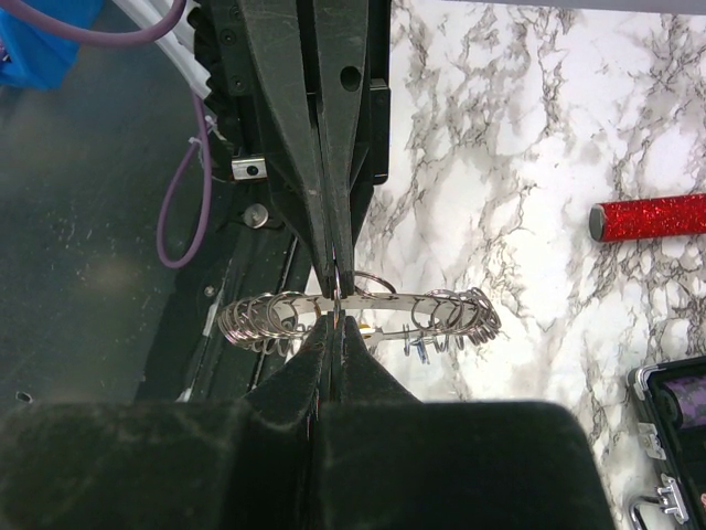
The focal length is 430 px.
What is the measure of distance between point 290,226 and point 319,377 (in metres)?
0.119

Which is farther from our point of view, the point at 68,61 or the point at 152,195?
the point at 68,61

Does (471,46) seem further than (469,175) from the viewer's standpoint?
Yes

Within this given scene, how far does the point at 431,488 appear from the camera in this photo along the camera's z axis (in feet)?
0.098

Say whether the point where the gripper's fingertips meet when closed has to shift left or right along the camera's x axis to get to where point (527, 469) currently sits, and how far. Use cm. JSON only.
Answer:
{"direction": "right", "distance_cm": 1.8}

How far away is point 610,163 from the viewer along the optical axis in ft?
1.519

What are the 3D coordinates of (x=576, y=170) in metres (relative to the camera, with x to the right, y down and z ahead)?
(0.239, -0.105, 0.466)

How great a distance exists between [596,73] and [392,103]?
0.779 ft

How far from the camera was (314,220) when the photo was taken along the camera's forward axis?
6.34 inches

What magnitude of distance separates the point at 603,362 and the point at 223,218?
434mm

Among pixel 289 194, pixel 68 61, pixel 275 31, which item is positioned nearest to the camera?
pixel 275 31

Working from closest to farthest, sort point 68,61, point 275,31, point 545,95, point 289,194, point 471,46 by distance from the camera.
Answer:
point 275,31 → point 289,194 → point 545,95 → point 471,46 → point 68,61

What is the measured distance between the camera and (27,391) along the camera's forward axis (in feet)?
1.608

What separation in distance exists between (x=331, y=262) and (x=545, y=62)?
0.484 meters

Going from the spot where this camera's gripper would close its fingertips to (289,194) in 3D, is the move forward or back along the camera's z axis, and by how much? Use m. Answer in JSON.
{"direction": "forward", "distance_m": 0.057}

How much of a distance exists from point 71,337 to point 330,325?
493mm

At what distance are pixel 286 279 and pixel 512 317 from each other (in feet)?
0.796

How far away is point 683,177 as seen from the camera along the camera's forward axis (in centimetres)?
44.7

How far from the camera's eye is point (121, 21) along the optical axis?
0.642 m

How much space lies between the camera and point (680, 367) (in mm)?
367

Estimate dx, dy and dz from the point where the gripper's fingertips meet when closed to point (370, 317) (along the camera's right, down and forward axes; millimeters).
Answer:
(21, 33, 305)

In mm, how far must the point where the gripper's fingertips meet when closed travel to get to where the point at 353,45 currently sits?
103

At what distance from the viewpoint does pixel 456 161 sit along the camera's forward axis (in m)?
0.491

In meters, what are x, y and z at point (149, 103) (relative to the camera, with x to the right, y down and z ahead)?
(-0.280, -0.223, 0.583)

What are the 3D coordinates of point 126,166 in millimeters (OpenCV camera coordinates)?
(-299, -132, 560)

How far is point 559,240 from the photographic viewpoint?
448 mm

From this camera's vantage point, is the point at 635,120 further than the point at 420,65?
No
